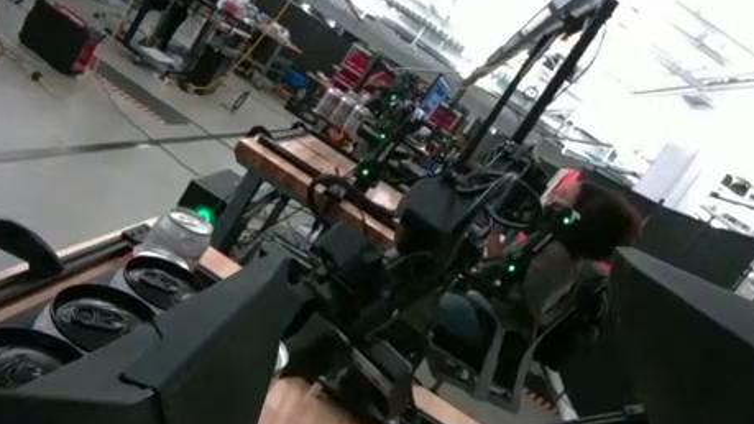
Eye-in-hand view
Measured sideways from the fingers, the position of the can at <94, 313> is 16 cm to the left.
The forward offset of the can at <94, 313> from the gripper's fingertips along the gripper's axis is 13 cm.
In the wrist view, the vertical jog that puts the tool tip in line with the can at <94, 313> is 9 cm down.
